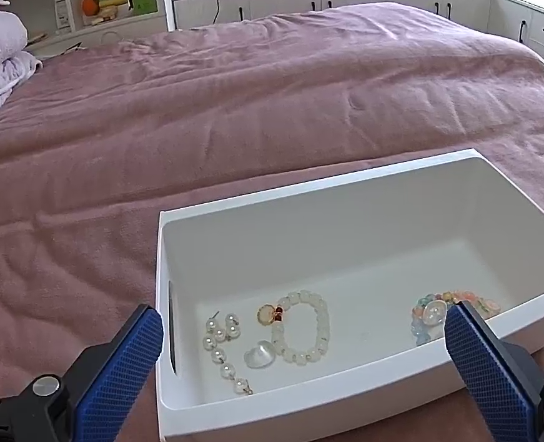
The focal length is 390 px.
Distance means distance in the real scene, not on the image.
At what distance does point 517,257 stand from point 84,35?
1.546 m

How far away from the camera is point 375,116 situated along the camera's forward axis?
537mm

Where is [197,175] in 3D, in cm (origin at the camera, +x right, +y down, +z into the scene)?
(-9.6, -5.7, 48.1)

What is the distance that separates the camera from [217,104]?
1.980 feet

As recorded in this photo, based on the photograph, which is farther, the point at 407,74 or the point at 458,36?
the point at 458,36

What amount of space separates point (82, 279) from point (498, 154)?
21.96 inches

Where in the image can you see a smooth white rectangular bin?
(360, 404)

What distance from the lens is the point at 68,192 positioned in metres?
0.483

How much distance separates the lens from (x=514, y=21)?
1.572 meters

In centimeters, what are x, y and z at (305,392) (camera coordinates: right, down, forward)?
(1.5, 8.2, 17.1)

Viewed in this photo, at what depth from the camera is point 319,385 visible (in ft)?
0.566

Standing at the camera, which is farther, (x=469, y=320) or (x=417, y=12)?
(x=417, y=12)

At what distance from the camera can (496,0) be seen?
5.435ft

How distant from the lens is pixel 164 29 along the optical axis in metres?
1.311

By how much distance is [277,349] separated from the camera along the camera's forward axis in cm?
30.4

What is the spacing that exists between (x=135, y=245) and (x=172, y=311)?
16.9cm

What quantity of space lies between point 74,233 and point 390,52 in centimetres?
62.8

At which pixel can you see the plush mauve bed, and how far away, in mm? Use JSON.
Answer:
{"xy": [235, 98], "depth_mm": 610}

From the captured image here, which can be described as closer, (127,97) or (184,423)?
(184,423)
